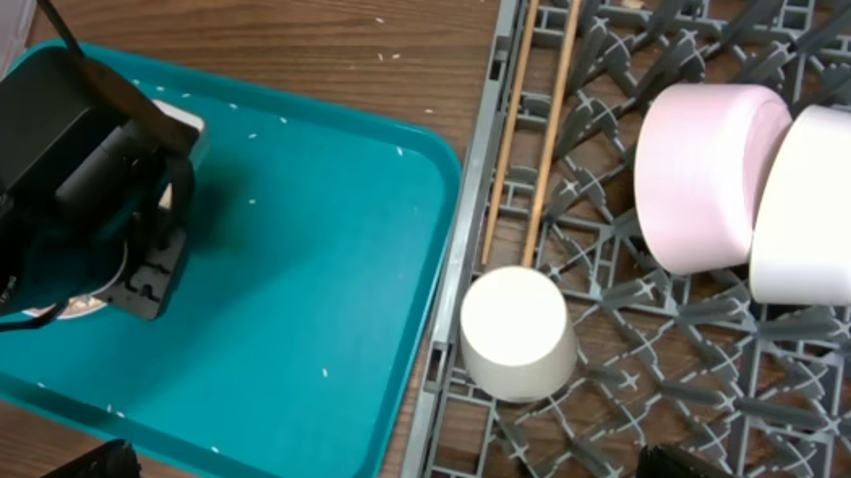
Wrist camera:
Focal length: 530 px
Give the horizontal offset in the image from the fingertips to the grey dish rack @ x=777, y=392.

Right by 10.3 inches.

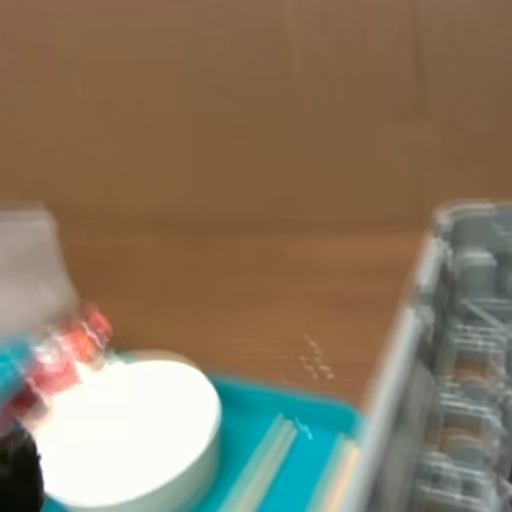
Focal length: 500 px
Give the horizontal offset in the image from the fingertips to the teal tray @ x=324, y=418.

Right by 1.2 inches.

